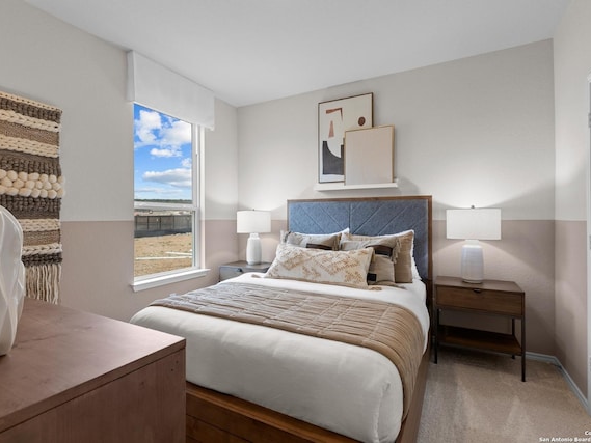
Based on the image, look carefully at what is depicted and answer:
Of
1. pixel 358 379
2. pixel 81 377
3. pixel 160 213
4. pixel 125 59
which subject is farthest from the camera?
pixel 160 213

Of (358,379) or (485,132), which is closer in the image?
(358,379)

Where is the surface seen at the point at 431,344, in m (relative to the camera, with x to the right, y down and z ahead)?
(1.22, 1.11, 2.75)

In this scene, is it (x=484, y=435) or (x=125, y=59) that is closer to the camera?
(x=484, y=435)

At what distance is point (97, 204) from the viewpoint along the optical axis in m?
2.52

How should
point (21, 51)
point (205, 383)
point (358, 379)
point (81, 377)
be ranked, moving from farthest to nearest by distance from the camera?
point (21, 51) → point (205, 383) → point (358, 379) → point (81, 377)

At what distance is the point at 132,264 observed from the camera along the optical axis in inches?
110

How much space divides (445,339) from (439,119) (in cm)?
200

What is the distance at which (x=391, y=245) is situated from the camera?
2573 mm

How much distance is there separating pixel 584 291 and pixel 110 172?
361 cm

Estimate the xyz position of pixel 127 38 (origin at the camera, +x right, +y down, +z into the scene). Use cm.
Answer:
(-138, -150, 253)

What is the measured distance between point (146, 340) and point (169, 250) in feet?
9.06

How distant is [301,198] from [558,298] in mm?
2524

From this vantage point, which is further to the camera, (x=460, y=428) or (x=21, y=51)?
(x=21, y=51)

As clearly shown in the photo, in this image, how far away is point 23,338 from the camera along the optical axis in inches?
28.6

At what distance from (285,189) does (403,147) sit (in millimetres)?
1430

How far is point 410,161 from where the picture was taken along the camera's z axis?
3080 millimetres

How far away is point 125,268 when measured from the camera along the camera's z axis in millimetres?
2720

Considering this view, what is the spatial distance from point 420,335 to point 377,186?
67.0 inches

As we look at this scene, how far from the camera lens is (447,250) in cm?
293

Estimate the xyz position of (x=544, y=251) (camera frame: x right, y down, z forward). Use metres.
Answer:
(2.10, 0.25, 2.58)

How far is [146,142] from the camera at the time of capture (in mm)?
3051

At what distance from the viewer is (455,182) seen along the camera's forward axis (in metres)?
2.89
